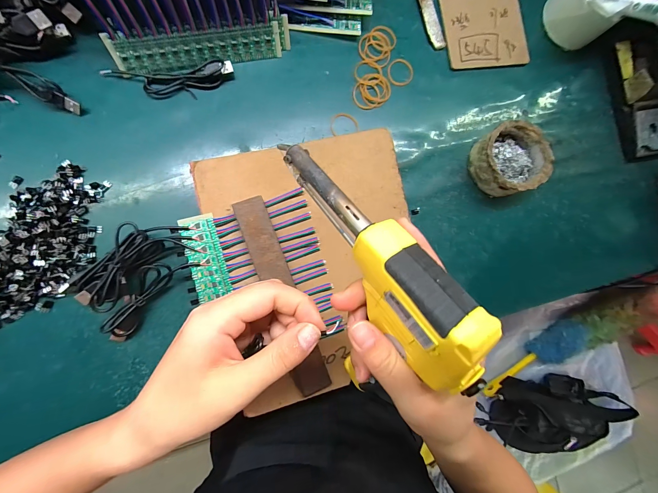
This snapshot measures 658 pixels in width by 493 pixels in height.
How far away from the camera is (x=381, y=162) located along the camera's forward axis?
1.019ft

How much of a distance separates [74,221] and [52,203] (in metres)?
0.02

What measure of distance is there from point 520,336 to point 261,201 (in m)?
0.80

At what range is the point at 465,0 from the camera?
366mm

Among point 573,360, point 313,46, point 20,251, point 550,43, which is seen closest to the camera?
point 20,251

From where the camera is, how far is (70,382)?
0.887 ft

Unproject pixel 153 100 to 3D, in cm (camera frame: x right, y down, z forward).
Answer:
(-18.6, -15.5, 29.4)

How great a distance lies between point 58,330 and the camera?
0.27 meters

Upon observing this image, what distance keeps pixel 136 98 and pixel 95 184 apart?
10.0 centimetres

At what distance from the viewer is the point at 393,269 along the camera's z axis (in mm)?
138

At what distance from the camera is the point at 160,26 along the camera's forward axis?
267mm

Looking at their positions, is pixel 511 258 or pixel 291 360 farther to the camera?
pixel 511 258

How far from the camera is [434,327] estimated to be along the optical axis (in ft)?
0.42

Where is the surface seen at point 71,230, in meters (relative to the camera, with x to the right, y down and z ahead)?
(-0.249, -0.016, 0.269)

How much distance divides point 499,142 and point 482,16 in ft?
0.57

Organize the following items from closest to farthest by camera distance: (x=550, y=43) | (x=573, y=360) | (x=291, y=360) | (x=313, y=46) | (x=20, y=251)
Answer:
(x=291, y=360) → (x=20, y=251) → (x=313, y=46) → (x=550, y=43) → (x=573, y=360)

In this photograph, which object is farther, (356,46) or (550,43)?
(550,43)

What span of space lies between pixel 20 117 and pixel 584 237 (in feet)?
2.20

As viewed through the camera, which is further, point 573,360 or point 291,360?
point 573,360

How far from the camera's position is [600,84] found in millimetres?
395

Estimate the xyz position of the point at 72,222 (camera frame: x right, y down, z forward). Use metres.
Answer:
(-0.250, -0.023, 0.270)

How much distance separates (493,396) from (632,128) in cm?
62.6

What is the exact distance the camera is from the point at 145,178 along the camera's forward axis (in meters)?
0.29
